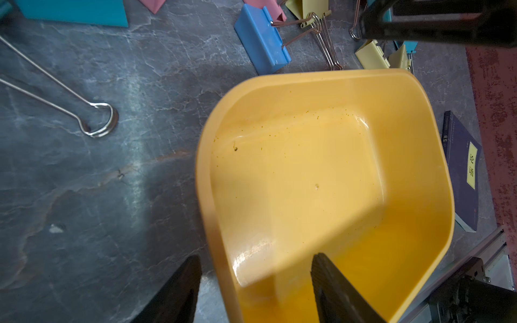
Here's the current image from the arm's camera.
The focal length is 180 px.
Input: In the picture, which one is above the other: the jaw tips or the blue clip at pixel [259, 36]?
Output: the blue clip at pixel [259, 36]
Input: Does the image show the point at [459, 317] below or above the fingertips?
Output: below
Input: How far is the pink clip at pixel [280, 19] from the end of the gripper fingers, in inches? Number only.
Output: 8.0
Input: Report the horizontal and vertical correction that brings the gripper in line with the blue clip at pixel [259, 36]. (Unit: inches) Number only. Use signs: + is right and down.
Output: (0.1, -4.2)
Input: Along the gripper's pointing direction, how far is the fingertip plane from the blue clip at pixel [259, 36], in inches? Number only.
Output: 4.6
